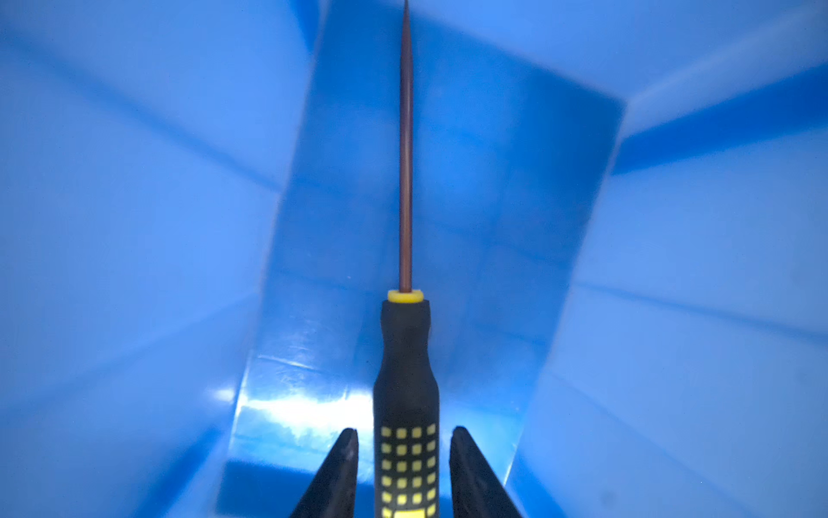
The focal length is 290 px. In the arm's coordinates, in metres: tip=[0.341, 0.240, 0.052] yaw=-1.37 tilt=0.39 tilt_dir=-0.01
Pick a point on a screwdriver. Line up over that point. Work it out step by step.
Screwdriver: pixel (406, 394)
Spot straight below the gripper: (398, 436)
Error right in the picture ≈ 0.002 m
Error up in the picture ≈ 0.012 m
Picture right, in the arm's axes = (cos(yaw), sin(yaw)) = (cos(-1.37), sin(-1.37)) = (0.199, -0.980)
Picture up, in the arm's axes = (-sin(yaw), cos(yaw)) = (0.980, 0.199)
Move = error right · picture right + error up · picture up = 0.002 · (0.199, -0.980) + 0.012 · (0.980, 0.199) = (0.012, 0.000) m
New position = tip + move = (0.341, 0.240) + (0.012, 0.000) = (0.353, 0.240) m
Length of the move = √(0.012² + 0.000²) = 0.012 m
Lined up already (within 0.02 m)? 0.012 < 0.02, so yes
